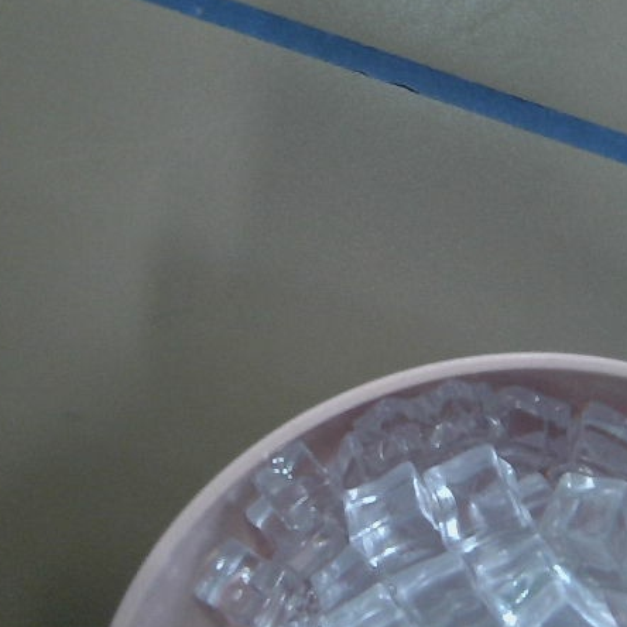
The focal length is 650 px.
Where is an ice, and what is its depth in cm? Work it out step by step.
Location: (592, 526)
Endpoints: (576, 573), (622, 481)
Size in pixels = √((622 − 576)² + (573 − 481)²) = 103 px
True size ≈ 2.9 cm
Depth = focal length × true size ÷ size in pixels = 650 × 2.9 ÷ 103 = 18.3 cm
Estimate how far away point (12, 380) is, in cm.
23.8
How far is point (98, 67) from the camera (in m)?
0.231
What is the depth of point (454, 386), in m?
0.189
